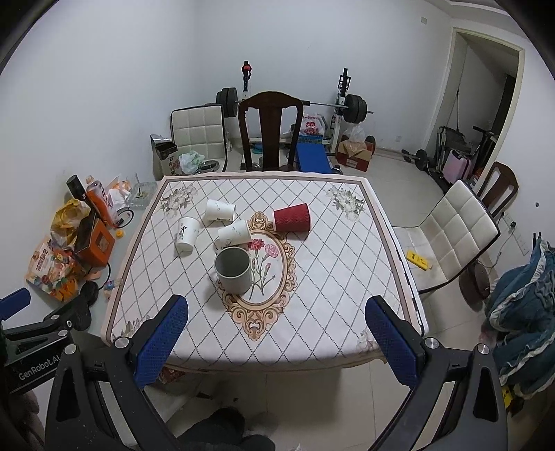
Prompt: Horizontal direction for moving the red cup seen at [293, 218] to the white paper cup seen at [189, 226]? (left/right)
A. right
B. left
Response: B

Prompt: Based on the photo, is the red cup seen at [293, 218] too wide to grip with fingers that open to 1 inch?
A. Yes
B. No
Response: A

